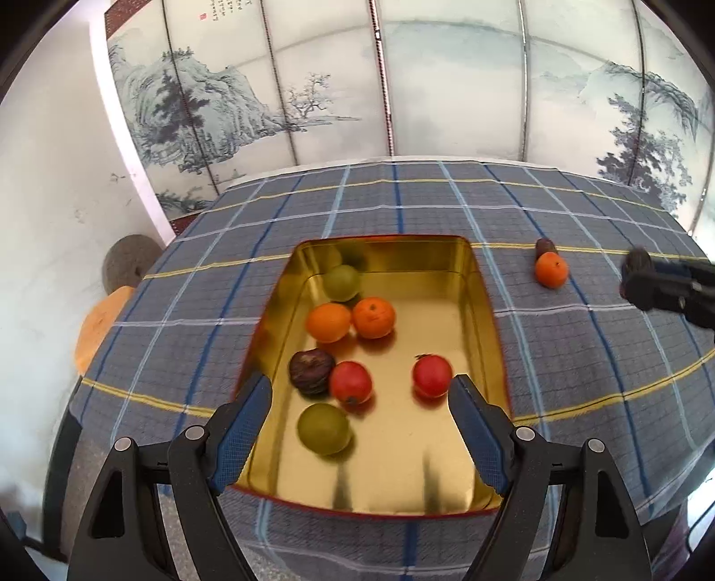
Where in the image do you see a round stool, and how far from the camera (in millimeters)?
[127, 266], 1133 millimeters

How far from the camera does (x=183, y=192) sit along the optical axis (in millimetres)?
1274

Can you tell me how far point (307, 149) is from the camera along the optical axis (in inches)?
41.45

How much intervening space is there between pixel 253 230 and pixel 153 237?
1558 mm

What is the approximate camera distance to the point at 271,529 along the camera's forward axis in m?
0.138

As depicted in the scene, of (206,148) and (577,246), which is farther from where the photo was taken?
(206,148)

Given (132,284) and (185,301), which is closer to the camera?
(185,301)

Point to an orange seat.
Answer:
(95,326)

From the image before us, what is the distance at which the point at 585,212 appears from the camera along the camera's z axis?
0.361 metres

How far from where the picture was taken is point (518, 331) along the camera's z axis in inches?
8.87

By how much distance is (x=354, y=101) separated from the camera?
31.48 inches

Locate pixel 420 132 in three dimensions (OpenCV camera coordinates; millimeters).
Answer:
(217, -590, 810)

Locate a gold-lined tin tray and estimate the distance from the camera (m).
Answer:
(484, 308), 0.202 m

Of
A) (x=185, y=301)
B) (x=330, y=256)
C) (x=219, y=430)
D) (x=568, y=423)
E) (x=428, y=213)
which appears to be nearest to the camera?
(x=219, y=430)

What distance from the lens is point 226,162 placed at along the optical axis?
1.147 meters

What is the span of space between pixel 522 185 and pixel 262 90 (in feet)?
3.617

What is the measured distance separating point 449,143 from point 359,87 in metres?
0.380

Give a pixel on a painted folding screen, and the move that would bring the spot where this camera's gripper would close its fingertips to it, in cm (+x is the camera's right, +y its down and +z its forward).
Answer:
(402, 89), offset (14.6, -74.0, 57.2)

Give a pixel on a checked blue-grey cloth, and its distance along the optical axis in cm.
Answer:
(581, 357), 19.1 cm

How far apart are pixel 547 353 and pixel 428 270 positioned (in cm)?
15.3

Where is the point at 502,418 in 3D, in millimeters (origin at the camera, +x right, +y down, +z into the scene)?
(48, 39, 77)

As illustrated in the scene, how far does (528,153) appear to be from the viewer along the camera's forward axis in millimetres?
762
